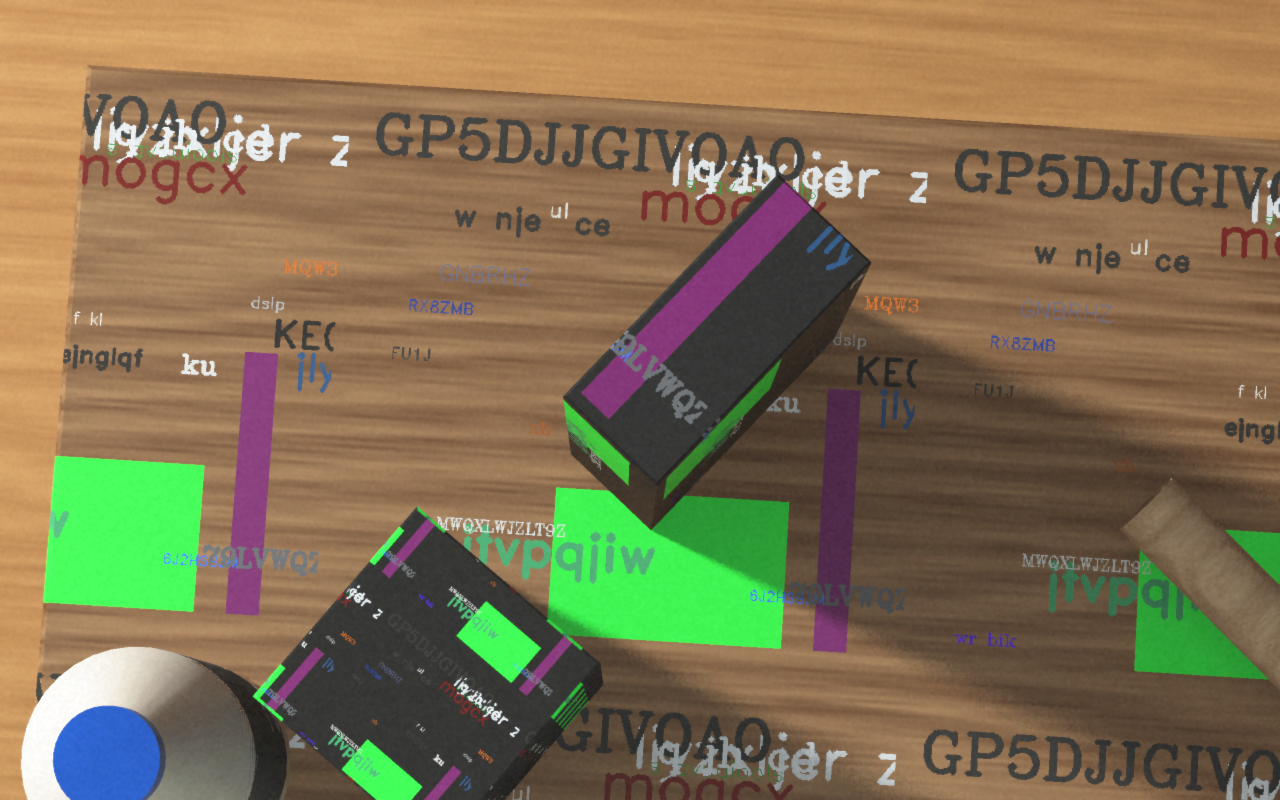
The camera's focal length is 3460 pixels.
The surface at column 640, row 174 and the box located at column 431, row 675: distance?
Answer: about 27.9 centimeters
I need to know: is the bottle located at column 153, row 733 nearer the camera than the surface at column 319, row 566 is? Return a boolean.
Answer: true
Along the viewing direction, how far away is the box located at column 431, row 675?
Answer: about 95.7 centimeters
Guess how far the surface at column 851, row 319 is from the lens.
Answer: about 117.7 centimeters
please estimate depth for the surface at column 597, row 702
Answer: about 116.3 centimeters
